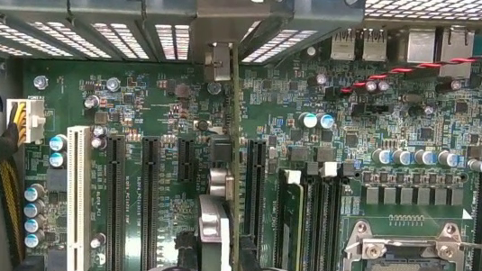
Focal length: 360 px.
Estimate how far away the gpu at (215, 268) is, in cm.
12.8
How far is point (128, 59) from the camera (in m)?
0.201
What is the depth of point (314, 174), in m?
0.196
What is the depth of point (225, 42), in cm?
14.1
